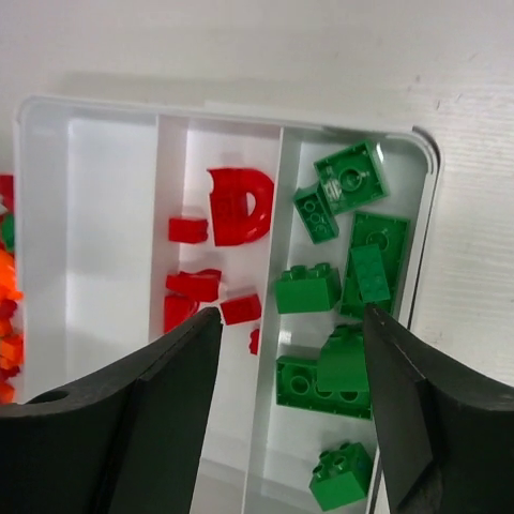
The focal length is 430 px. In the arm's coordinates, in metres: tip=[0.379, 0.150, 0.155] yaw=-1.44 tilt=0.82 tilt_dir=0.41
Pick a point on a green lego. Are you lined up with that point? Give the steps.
Green lego: pixel (305, 289)
Where the gripper would land if lowered straight down: (348, 276)
Offset right in the picture ≈ -0.021 m
Offset up in the picture ≈ -0.006 m
Picture right, in the arm's axes = (cos(yaw), sin(yaw)) = (cos(-1.44), sin(-1.44)) = (0.130, -0.991)
Picture up, in the arm's axes = (-sin(yaw), cos(yaw)) = (0.991, 0.130)
Move = offset right × picture right + offset up × picture up = -0.021 × (0.130, -0.991) + (-0.006) × (0.991, 0.130) = (-0.009, 0.020) m
New position = tip + move = (0.379, 0.150) + (-0.009, 0.020) = (0.370, 0.170) m
Length of the move = √((-0.009)² + 0.020²) = 0.022 m
Lined up (within 0.02 m)? 0.022 ≥ 0.02, so no
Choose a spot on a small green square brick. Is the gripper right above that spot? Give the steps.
Small green square brick: pixel (312, 206)
Where the gripper would land if lowered straight down: (348, 276)
Offset right in the picture ≈ -0.021 m
Offset up in the picture ≈ 0.041 m
Picture right, in the arm's axes = (cos(yaw), sin(yaw)) = (cos(-1.44), sin(-1.44)) = (0.130, -0.991)
Picture up, in the arm's axes = (-sin(yaw), cos(yaw)) = (0.991, 0.130)
Move = offset right × picture right + offset up × picture up = -0.021 × (0.130, -0.991) + 0.041 × (0.991, 0.130) = (0.038, 0.026) m
New position = tip + move = (0.379, 0.150) + (0.038, 0.026) = (0.417, 0.176) m
Length of the move = √(0.038² + 0.026²) = 0.046 m
Lined up (within 0.02 m)? 0.046 ≥ 0.02, so no
